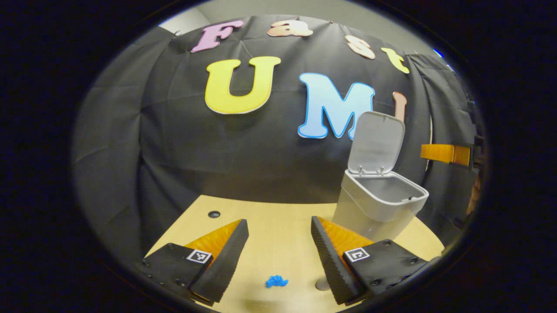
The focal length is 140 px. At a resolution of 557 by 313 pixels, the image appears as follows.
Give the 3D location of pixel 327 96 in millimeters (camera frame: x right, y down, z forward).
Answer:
(217, -317, 537)

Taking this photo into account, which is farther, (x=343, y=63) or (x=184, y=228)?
(x=343, y=63)

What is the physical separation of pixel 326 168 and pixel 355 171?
220 millimetres

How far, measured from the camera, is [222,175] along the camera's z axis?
0.613m

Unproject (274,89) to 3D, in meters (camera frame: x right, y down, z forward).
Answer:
(-0.020, -0.353, 0.551)

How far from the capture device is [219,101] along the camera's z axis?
54.1 cm

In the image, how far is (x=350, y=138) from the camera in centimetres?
57.3

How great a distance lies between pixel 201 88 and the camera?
1.716ft

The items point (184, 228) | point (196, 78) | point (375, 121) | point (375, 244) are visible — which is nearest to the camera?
point (375, 244)

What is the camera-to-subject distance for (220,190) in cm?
63.4

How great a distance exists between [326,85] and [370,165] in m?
0.445

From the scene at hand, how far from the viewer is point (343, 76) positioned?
1.748 ft

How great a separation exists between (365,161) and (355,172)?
0.051 meters

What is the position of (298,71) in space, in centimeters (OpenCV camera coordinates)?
(9.6, -47.6, 54.0)

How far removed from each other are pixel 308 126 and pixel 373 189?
38.6 cm

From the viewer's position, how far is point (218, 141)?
578 millimetres

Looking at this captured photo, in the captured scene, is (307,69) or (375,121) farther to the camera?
(307,69)

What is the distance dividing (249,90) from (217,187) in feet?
1.808

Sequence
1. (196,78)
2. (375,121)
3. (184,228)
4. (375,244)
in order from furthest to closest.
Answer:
(196,78) > (184,228) > (375,121) > (375,244)

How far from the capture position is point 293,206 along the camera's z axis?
644 mm

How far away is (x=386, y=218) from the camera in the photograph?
197mm

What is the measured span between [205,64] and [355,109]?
82.9cm

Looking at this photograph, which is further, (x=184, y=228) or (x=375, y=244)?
(x=184, y=228)
